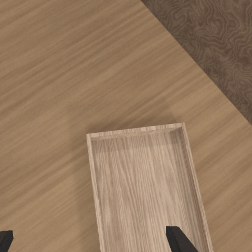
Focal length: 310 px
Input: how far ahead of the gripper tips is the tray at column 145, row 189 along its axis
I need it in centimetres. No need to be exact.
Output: Around 20 centimetres
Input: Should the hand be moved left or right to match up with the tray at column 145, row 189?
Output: Right
